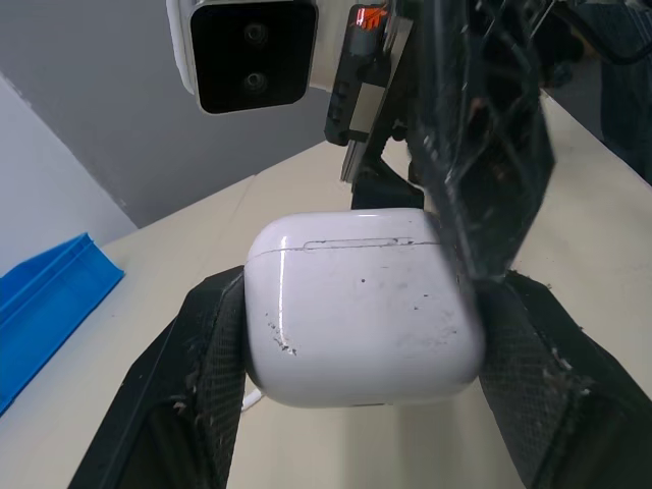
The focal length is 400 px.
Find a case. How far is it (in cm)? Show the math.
Pixel: (362, 307)
Edge pixels: (247, 315), (471, 301)
Span in the image = sqrt((471 - 247)**2 + (315 - 301)**2) = 224 px
True span ~ 4.5 cm
Depth = focal length * true span / span in the image = 400 * 4.5 / 224 = 8.0 cm
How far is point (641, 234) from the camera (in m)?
0.212
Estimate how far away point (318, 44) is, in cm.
12.9
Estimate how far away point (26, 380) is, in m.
0.455
